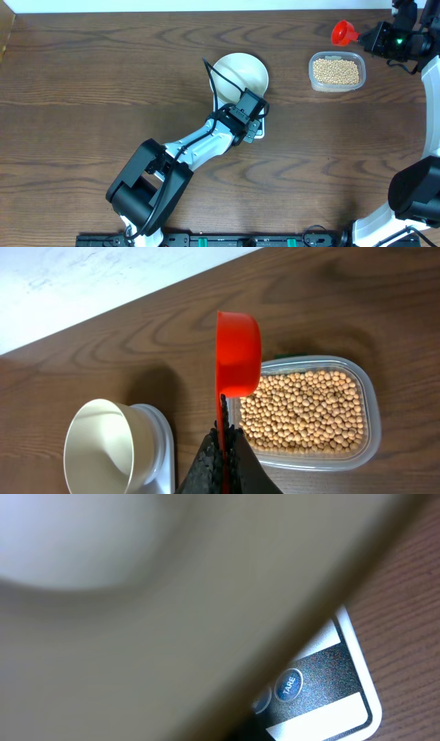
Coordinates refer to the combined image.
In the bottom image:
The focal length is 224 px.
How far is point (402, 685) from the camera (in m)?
0.110
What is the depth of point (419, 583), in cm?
11.0
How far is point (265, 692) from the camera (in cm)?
9.5
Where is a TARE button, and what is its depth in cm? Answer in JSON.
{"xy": [288, 685], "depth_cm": 9.4}
